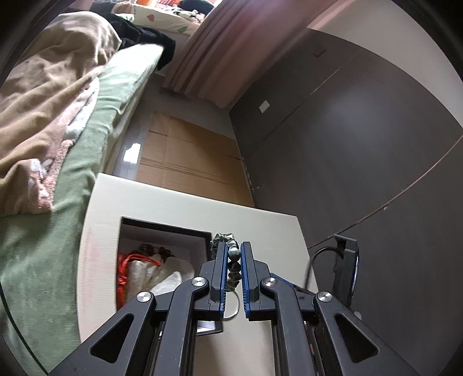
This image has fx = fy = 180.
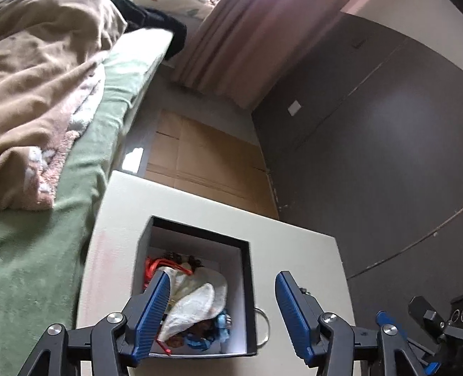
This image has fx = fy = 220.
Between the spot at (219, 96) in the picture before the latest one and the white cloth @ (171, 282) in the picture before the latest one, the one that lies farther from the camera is the spot at (219, 96) in the picture before the latest one.
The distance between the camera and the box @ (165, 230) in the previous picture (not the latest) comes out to one hundred seventy-seven millimetres.
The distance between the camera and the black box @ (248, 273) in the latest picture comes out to one hundred ninety-seven millimetres.
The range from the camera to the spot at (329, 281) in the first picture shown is six hundred thirteen millimetres.
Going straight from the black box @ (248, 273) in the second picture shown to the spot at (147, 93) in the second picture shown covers one thousand three hundred nine millimetres.
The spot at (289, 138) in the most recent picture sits one thousand two hundred thirty-three millimetres from the camera.
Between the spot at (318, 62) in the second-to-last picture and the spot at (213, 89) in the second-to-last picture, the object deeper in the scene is the spot at (213, 89) in the second-to-last picture.
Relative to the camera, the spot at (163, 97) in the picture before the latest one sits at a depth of one thousand one hundred forty-four millimetres.
